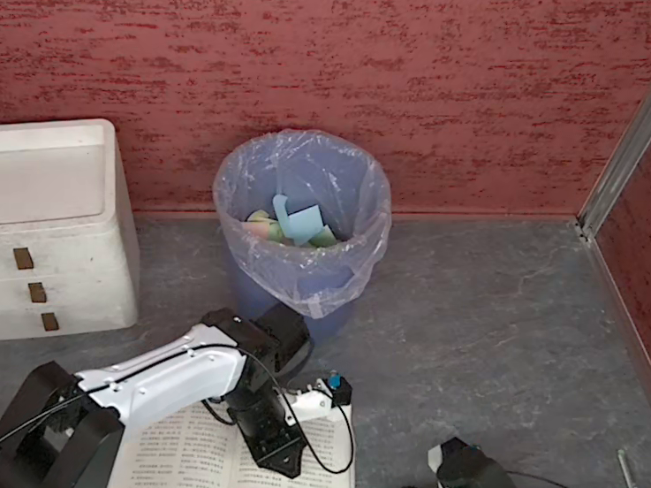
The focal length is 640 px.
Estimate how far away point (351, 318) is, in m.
1.080
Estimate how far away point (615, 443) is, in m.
0.948
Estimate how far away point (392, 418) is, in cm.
96.8
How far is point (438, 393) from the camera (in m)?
1.000
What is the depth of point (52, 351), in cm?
103.1
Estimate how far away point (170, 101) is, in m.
1.065
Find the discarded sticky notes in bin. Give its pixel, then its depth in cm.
(302, 224), 103.1 cm
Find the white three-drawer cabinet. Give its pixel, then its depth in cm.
(31, 224), 87.9 cm
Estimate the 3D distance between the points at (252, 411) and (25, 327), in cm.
46.2
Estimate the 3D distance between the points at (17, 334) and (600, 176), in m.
1.077
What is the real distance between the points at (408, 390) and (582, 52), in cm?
59.5
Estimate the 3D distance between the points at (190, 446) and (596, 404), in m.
0.627
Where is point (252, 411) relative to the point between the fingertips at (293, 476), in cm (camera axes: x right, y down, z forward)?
-5.4, -10.5, -9.5
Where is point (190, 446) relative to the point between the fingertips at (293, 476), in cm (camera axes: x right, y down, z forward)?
-14.2, -2.4, 5.7
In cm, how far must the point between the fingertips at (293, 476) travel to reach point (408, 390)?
26.1
